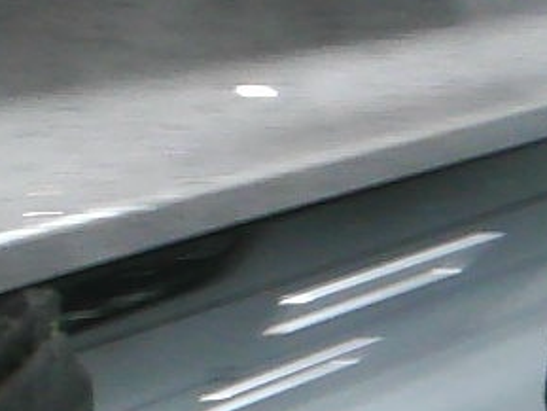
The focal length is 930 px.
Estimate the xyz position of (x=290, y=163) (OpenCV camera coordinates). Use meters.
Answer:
(0.006, -0.014, 0.317)

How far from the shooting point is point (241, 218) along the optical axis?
34.4cm

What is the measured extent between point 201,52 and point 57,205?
7.4 centimetres

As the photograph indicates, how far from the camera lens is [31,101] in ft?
0.959

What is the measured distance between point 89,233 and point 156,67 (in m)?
0.059

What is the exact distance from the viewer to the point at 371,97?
1.086ft

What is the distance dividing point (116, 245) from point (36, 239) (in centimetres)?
3.7

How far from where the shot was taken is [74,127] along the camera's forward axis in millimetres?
293

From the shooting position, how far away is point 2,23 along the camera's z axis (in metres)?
0.299

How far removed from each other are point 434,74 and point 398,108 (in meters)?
0.022

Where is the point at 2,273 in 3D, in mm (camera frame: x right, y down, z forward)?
(-85, 21, 302)

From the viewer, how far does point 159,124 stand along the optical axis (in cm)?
30.3

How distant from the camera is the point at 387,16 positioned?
34.7 centimetres

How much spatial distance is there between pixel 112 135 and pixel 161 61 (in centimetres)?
3.3

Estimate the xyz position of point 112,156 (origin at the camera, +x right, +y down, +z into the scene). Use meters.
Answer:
(-0.050, -0.016, 0.294)

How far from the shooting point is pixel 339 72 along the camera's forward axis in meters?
0.331

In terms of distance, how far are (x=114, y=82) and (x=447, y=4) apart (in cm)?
13.8

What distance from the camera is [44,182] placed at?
28.5 cm
